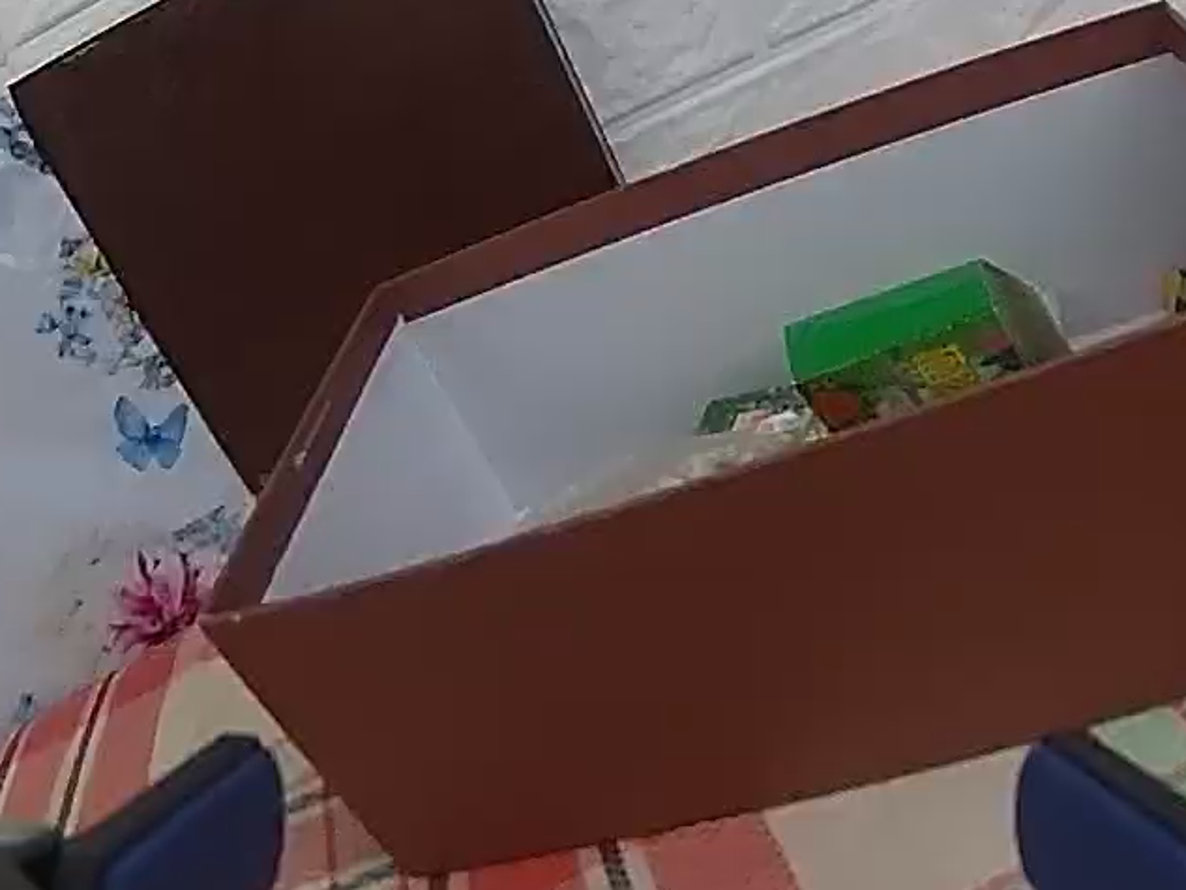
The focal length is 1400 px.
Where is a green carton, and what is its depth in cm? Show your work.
Position in the image: (907, 340)
Edge pixels: (793, 385), (1044, 302)
Size in the image = sqrt((1044 - 793)^2 + (385 - 302)^2) = 264 px
True size ≈ 7.0 cm
Depth = focal length * true size / size in the image = 1400 * 7.0 / 264 = 37.1 cm
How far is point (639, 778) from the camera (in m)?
0.343
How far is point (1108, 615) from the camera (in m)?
0.298
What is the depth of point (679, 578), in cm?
30.1
